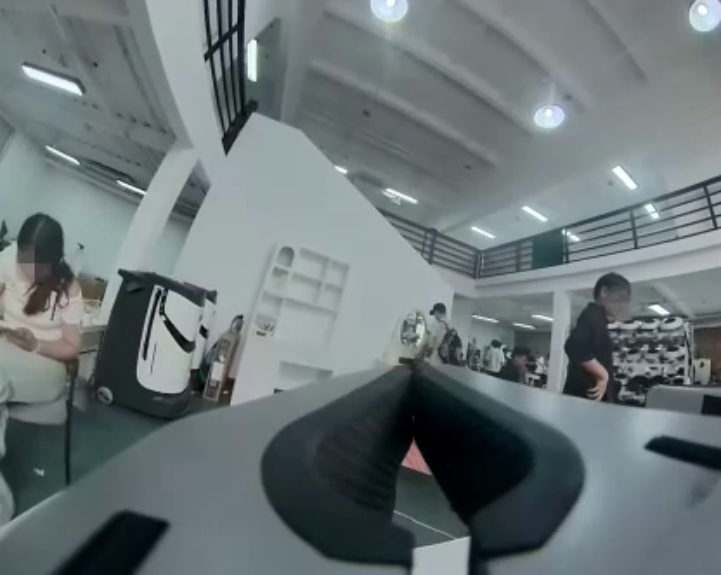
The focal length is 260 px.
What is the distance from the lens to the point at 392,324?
385.1cm

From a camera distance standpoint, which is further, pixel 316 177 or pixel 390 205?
pixel 390 205

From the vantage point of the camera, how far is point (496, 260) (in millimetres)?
5843

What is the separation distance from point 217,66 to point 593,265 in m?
5.905

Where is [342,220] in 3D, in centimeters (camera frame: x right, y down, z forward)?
(-27.5, -94.0, 367.4)

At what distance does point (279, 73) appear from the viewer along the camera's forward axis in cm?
384.3

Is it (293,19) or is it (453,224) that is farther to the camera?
(453,224)

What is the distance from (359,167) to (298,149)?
4.430m

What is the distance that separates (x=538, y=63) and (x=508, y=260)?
4270 millimetres

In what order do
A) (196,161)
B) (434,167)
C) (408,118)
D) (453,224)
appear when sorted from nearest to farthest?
(196,161) → (408,118) → (434,167) → (453,224)

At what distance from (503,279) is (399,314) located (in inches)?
113.71

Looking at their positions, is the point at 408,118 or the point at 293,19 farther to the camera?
the point at 408,118

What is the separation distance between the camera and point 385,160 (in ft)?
22.815

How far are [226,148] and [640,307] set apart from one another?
7.477m

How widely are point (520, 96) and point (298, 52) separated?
4.581 meters

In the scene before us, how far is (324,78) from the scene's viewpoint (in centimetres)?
479.7

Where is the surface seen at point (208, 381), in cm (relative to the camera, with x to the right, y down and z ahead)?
(-153.9, 99.1, 257.7)

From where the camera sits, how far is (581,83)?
9.474ft

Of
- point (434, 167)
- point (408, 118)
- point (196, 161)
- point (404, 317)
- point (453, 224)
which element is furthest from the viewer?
point (453, 224)

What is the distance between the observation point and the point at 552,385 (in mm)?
3485

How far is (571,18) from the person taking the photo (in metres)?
1.882

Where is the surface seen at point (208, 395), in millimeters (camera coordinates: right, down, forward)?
(-1547, 1136, 2570)

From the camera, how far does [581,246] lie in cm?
377.5
